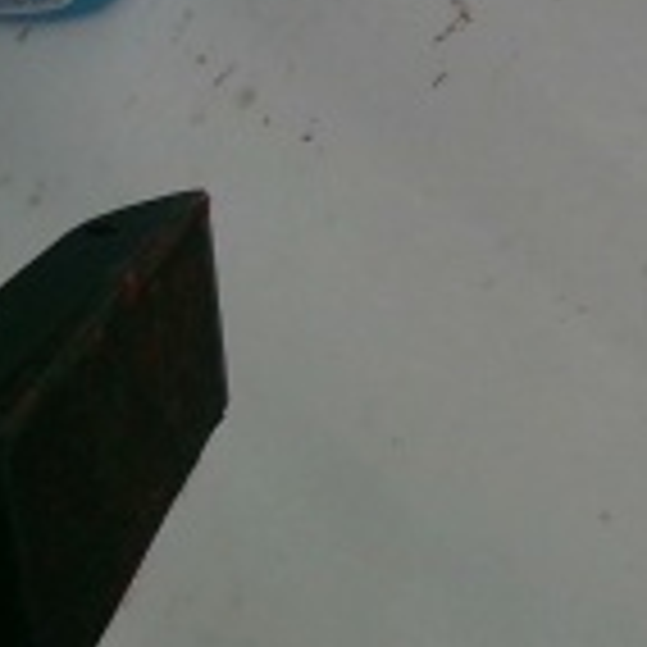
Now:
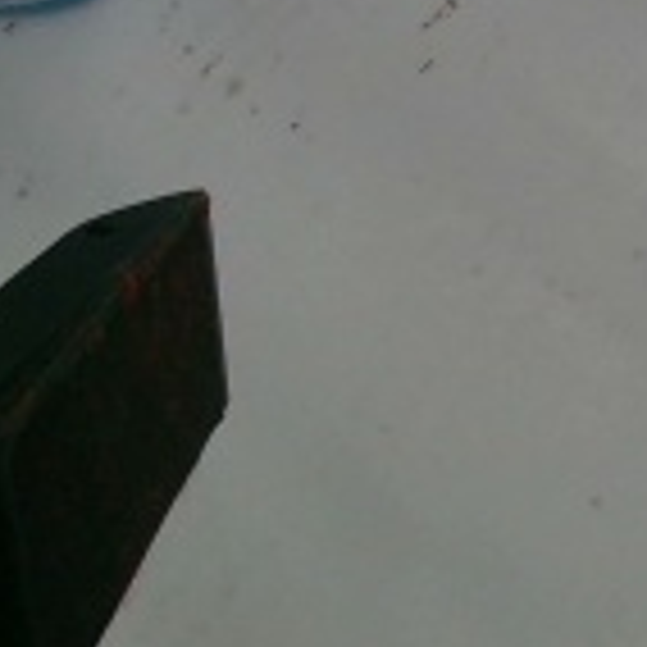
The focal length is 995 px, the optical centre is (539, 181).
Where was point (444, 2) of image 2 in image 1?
[457, 15]
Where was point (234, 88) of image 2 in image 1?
[247, 99]
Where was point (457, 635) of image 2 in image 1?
out of view
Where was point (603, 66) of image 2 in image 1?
[615, 81]
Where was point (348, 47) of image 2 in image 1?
[361, 59]
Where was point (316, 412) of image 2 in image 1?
[326, 423]
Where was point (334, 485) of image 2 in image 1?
[343, 496]
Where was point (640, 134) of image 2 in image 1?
out of view
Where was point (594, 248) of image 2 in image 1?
[605, 263]
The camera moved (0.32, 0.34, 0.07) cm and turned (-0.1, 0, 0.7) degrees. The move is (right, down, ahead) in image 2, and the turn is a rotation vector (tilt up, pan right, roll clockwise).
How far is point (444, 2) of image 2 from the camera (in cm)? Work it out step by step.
Same point in image 1: (457, 15)
Lens distortion: small
With the camera's turn undone = (457, 15) rotated by (0.1, 0, -0.7) degrees = (455, 14)
Parallax in y = 14 - 2 = 12 px
Pixels from centre = 14 - 181 = -167 px
Depth = (focal length * move down - pixels from centre * move ahead) / parallax = (995 * 0.34 - (-167) * 0.07) / 12 = (338.3 - (-11.69)) / 12 = 349.99 / 12 = 29.2 cm
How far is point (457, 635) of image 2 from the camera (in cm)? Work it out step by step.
Same point in image 1: out of view, so can't triangulate
Estimated depth: about 24.5 cm
